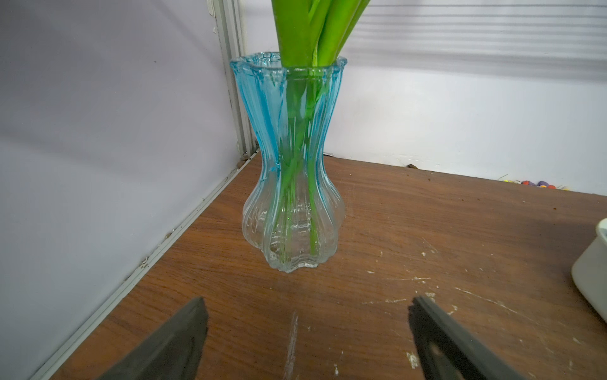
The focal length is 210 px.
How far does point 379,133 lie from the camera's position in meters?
0.450

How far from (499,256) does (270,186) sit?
0.957ft

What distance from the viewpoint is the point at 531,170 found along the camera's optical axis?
1.326 ft

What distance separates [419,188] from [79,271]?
471mm

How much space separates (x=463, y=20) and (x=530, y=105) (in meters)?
0.182

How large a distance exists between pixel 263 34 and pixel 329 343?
1.578ft

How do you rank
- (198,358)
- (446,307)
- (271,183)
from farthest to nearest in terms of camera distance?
(446,307) → (271,183) → (198,358)

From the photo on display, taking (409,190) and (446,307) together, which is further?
(409,190)

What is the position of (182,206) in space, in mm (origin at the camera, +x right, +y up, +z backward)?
(-207, -30, -359)

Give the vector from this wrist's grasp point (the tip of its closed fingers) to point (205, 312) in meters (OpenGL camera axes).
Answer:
(-0.047, -0.004, -0.004)

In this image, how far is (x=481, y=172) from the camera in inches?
16.83

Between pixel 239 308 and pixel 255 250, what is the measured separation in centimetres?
6.8

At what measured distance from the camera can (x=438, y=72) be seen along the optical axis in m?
0.380

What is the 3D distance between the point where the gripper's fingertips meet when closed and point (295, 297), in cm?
14.0

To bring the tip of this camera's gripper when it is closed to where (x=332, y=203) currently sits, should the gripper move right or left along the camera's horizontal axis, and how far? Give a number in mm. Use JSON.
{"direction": "right", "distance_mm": 28}

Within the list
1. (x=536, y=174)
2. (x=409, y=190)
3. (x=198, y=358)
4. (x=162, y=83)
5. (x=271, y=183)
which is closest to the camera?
(x=198, y=358)

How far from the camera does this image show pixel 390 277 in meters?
0.240

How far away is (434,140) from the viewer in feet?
1.408

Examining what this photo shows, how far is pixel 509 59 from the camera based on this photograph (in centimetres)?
35.1

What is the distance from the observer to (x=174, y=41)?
0.998 feet

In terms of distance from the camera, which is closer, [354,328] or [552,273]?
[354,328]

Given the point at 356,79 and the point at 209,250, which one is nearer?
the point at 209,250

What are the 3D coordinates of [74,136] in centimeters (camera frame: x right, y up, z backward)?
(-23.0, 4.8, -21.1)

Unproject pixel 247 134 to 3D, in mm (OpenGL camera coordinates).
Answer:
(-136, 116, -496)

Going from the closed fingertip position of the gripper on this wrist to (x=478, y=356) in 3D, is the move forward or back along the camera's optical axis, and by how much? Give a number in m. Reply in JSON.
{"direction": "back", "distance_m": 0.034}

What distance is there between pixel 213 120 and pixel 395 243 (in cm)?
37.2

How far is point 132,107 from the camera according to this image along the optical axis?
0.261 metres
